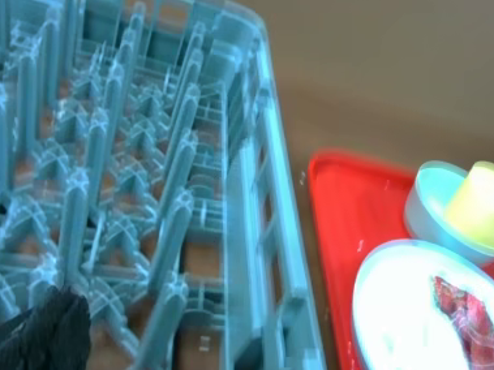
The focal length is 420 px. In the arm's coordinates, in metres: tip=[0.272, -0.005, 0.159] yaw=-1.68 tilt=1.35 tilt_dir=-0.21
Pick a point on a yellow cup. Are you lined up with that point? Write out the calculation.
Yellow cup: pixel (493, 206)
Spot straight below the gripper: below the picture
Offset right in the picture ≈ 0.228 m
Offset up in the picture ≈ 0.210 m
Picture right, in the arm's axes = (cos(yaw), sin(yaw)) = (cos(-1.68), sin(-1.68)) = (-0.109, -0.994)
Picture up, in the arm's axes = (-sin(yaw), cos(yaw)) = (0.994, -0.109)
Move = offset right × picture right + offset up × picture up = 0.228 × (-0.109, -0.994) + 0.210 × (0.994, -0.109) = (0.184, -0.250) m
Target = tip + move = (0.272, -0.005) + (0.184, -0.250) = (0.456, -0.255) m
Distance to move = √(0.184² + (-0.250)²) = 0.310 m
Lined up (within 0.02 m)? 0.310 ≥ 0.02, so no
